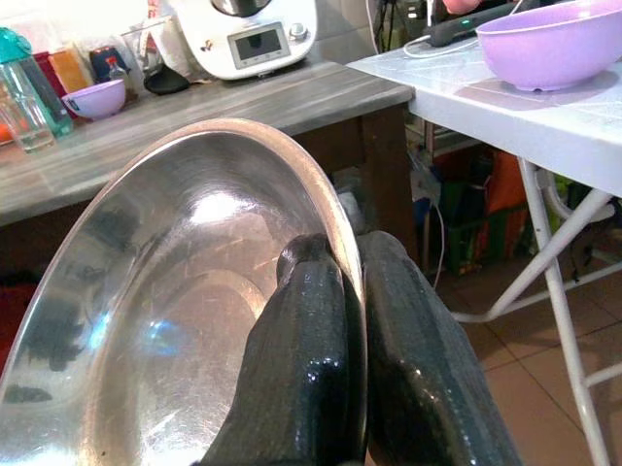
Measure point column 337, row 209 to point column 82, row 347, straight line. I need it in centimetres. about 14.1 cm
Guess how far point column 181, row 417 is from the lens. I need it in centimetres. about 14.2 cm
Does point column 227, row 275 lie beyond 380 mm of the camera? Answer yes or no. no
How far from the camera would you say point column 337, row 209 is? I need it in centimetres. about 9.1 cm
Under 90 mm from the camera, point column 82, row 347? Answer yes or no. no
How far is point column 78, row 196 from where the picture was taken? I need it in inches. about 18.6 in
